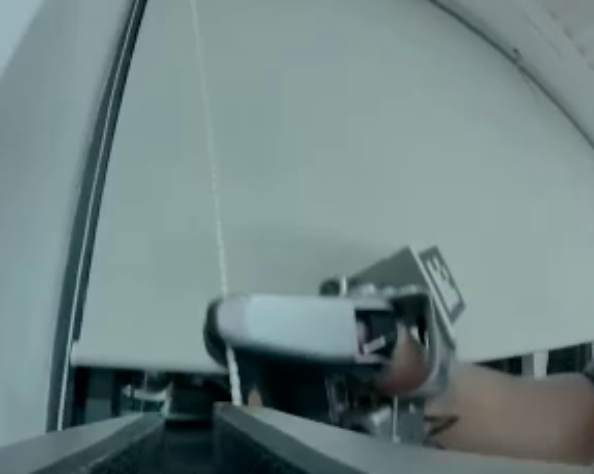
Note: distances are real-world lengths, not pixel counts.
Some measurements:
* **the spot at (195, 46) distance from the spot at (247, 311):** 18.2 in
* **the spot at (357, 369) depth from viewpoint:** 7.5 in
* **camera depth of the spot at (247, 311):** 6.2 in
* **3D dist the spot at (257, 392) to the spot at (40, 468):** 5.8 in
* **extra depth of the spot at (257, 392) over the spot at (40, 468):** 5.4 in
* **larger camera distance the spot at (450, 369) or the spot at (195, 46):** the spot at (195, 46)
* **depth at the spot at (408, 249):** 9.2 in
